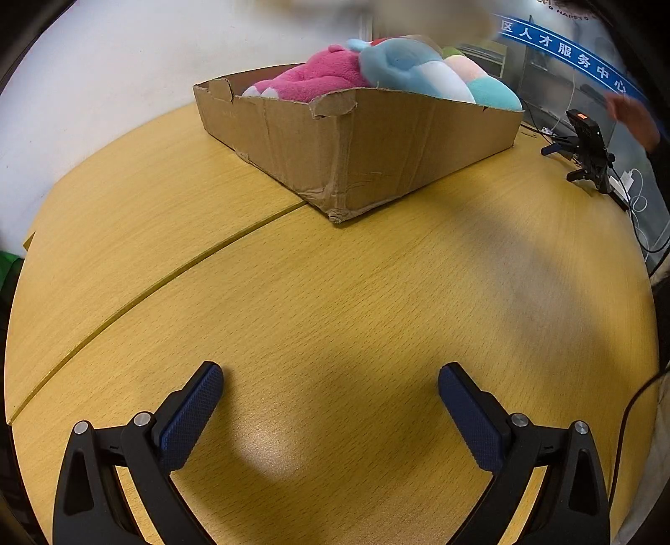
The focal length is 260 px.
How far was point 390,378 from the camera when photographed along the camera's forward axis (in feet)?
0.405

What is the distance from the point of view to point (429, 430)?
0.349ft

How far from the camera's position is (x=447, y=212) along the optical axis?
0.205m

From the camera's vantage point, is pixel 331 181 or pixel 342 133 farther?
pixel 331 181

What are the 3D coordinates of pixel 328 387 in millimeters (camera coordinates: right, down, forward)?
(-2, 49, 121)

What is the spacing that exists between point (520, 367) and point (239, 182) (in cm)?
27.9

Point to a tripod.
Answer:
[586, 142]

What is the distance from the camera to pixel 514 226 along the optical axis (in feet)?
0.661

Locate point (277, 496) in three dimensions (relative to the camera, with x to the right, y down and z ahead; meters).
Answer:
(-0.025, 0.095, 0.088)

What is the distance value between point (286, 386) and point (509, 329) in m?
0.141

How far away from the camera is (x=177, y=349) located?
0.130m

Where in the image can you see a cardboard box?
(369, 151)

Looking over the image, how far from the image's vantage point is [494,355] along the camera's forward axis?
0.128 metres

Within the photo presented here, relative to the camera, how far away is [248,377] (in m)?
0.123

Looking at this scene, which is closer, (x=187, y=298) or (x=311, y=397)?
(x=311, y=397)

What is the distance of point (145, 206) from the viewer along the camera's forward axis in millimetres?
219

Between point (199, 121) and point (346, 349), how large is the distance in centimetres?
55.3

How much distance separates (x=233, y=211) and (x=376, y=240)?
122 mm

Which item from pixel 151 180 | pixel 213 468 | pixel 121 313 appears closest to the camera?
pixel 213 468
